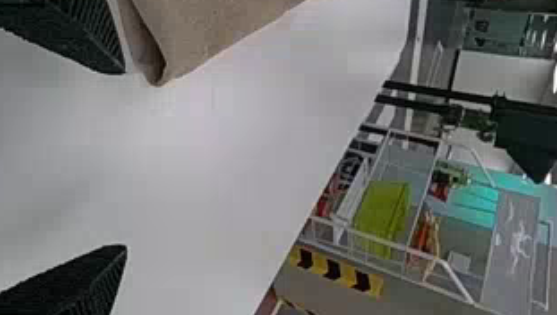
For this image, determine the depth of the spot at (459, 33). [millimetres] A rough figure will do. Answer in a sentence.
The image puts the spot at (459, 33) at a depth of 8641 millimetres.
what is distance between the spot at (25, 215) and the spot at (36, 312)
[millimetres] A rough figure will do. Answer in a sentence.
The distance of the spot at (25, 215) from the spot at (36, 312) is about 139 millimetres.
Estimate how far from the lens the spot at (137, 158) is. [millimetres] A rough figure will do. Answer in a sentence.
The distance between the lens and the spot at (137, 158) is 315 millimetres.
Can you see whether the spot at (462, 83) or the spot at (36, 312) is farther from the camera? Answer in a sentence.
Checking the spot at (462, 83) against the spot at (36, 312), the farther from the camera turns out to be the spot at (462, 83).
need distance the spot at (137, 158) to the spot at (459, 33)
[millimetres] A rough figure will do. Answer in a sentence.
distance from the spot at (137, 158) to the spot at (459, 33) is roughly 9701 millimetres
